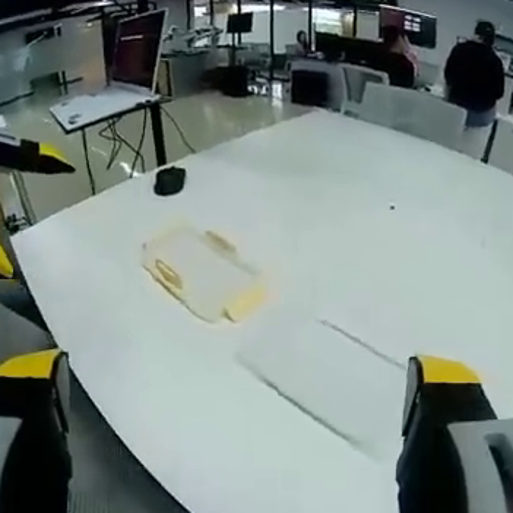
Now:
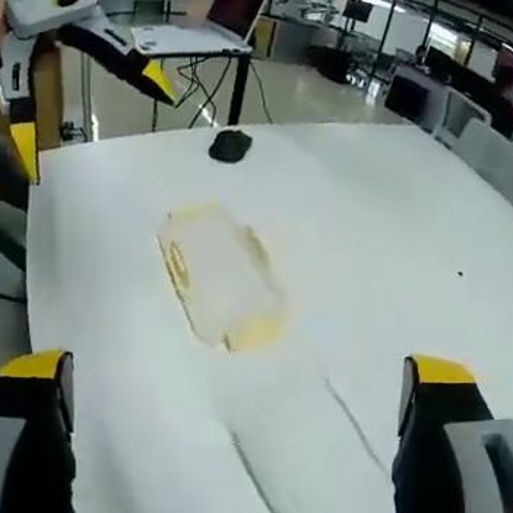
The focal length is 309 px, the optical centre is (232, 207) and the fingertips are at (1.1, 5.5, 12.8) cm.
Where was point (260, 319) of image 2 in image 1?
[247, 293]
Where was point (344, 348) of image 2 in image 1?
[322, 291]
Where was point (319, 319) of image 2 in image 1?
[292, 277]
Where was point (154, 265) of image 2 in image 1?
[145, 285]
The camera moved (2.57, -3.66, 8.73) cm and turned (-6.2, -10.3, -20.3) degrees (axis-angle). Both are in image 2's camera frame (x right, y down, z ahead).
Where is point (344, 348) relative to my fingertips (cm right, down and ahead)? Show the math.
Same point in image 1: (322, 291)
Lens distortion: too large to triangulate
Depth ≈ 29.0 cm
Right of the camera ≈ 11.9 cm
Down from the camera ≈ 15.1 cm
From the fingertips = (right, down, depth) - fingertips = (11.9, 15.1, 29.0) - (1.1, 5.5, 12.8) = (10.8, 9.6, 16.2) cm
Between the fingers? no
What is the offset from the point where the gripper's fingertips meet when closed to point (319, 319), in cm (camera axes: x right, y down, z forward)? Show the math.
Same point in image 1: (292, 277)
Lens distortion: too large to triangulate
Depth ≈ 31.7 cm
Right of the camera ≈ 9.6 cm
Down from the camera ≈ 12.4 cm
From the fingertips = (right, down, depth) - fingertips = (9.6, 12.4, 31.7) - (1.1, 5.5, 12.8) = (8.5, 6.9, 18.9) cm
Between the fingers? no
